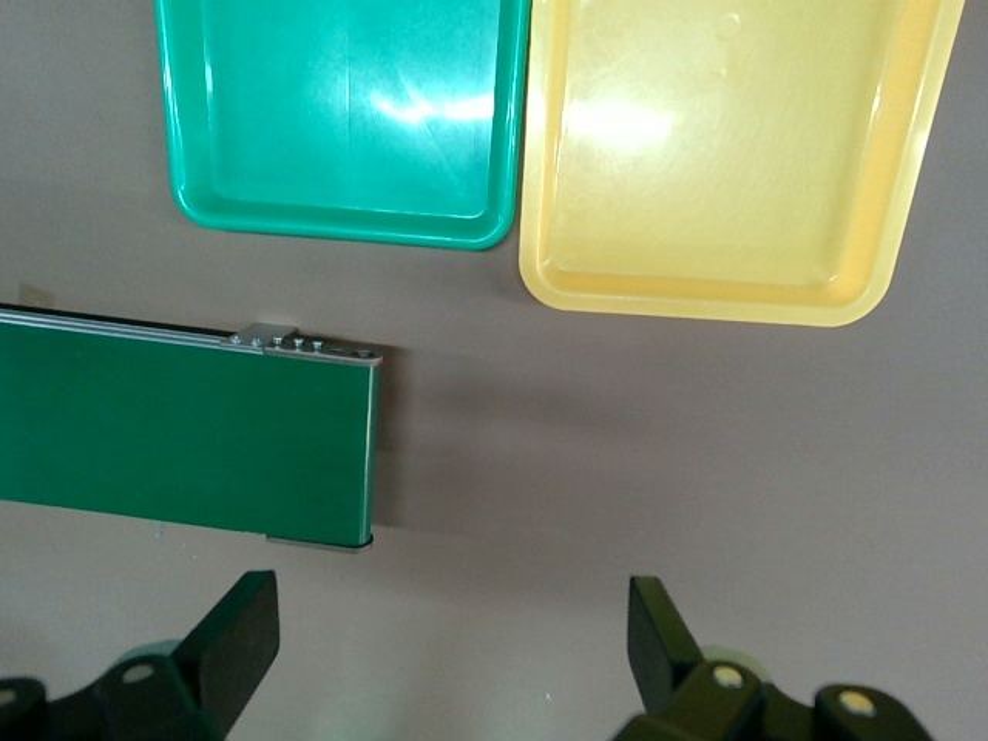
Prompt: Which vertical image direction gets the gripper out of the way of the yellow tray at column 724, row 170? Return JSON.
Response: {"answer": "down"}

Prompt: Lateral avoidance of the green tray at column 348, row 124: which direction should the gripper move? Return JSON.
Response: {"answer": "right"}

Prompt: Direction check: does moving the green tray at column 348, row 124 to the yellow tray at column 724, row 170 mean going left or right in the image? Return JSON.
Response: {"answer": "right"}

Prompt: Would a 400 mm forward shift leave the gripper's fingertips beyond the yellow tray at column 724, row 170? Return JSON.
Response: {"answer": true}

